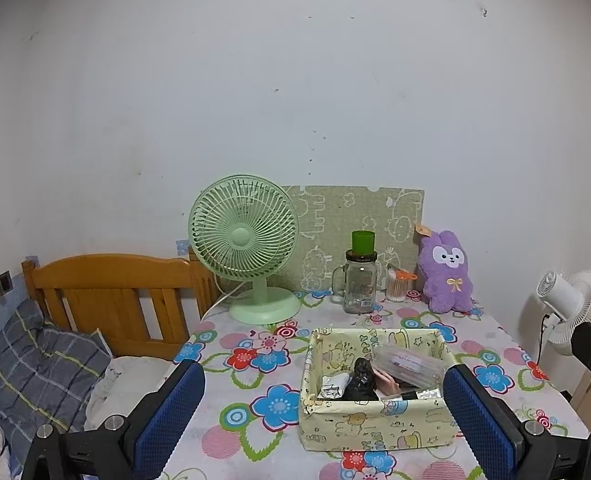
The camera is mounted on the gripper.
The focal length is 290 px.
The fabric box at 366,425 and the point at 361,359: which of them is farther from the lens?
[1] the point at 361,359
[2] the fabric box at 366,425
[1]
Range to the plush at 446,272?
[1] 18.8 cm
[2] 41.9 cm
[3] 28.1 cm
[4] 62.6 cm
[4]
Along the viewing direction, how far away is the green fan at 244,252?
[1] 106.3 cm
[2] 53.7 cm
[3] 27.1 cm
[2]
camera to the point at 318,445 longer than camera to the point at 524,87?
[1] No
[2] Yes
[1]
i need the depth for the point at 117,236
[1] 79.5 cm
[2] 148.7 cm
[1]
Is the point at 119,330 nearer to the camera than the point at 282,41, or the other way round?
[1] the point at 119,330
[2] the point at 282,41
[2]
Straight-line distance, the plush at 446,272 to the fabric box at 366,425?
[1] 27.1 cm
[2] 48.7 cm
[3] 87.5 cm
[2]
